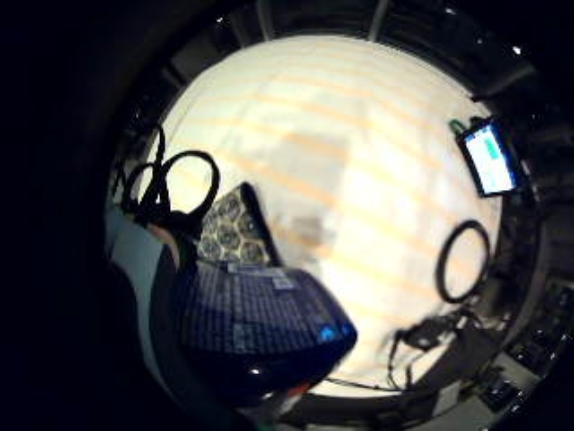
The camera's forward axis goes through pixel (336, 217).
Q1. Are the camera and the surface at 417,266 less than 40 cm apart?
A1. yes

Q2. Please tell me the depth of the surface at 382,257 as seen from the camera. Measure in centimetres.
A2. 18.1 cm

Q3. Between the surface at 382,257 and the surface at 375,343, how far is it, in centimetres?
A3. 15.8 cm

